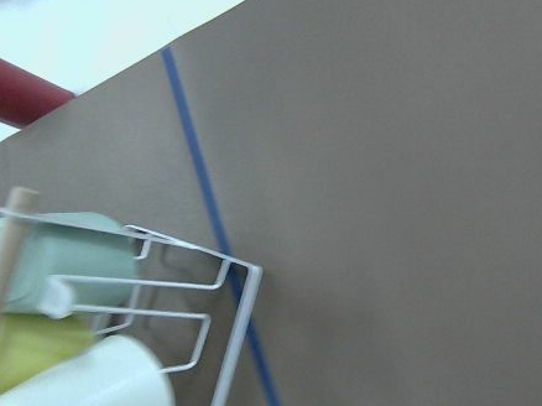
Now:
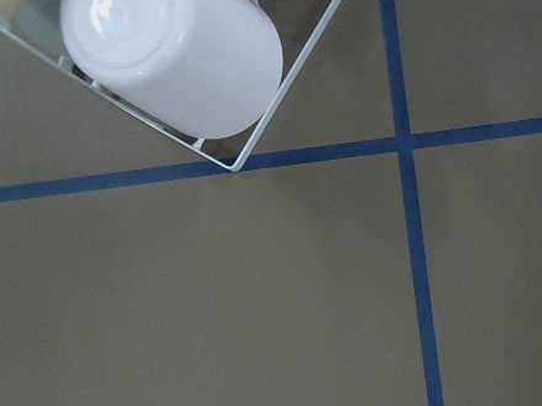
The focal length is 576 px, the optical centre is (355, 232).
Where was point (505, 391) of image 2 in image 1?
out of view
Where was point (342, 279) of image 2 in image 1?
out of view
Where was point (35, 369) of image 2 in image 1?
out of view
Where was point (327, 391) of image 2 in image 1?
out of view
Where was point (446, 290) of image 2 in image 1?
out of view
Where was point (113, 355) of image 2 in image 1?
out of view
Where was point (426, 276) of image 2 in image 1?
out of view
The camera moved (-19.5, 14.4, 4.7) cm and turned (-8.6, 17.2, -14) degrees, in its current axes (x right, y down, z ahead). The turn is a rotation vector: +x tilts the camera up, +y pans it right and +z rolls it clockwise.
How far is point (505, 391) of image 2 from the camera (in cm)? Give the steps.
In image 1: out of view, so can't triangulate
Depth by eye ≈ 37.0 cm
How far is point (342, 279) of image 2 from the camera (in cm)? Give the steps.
In image 1: out of view, so can't triangulate
Depth by eye ≈ 37.2 cm
